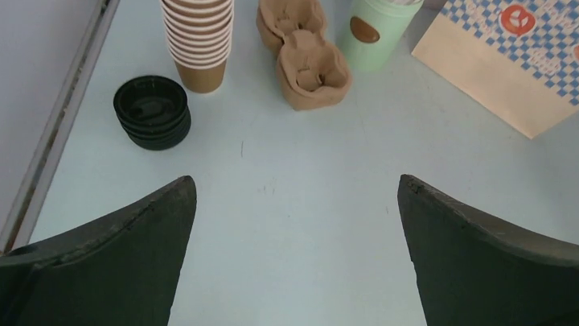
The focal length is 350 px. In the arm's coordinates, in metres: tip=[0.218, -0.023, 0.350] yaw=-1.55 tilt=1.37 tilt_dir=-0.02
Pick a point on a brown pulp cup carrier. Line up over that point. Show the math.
Brown pulp cup carrier: pixel (314, 72)
Where the gripper would land: (251, 276)
Error right in the picture ≈ 0.082 m
Error up in the picture ≈ 0.311 m
Picture right, in the arm's axes = (cos(yaw), sin(yaw)) = (cos(-1.55), sin(-1.55)) = (0.021, -1.000)
Picture up, in the arm's axes = (-sin(yaw), cos(yaw)) = (1.000, 0.021)
Move = error right * picture right + error up * picture up = 0.082 * (0.021, -1.000) + 0.311 * (1.000, 0.021) = (0.313, -0.075) m
New position = tip + move = (0.218, -0.023) + (0.313, -0.075) = (0.531, -0.098) m
Length of the move = sqrt(0.313^2 + (-0.075)^2) = 0.322 m
Lined up before the move (within 0.02 m)? 0.322 >= 0.02, so no
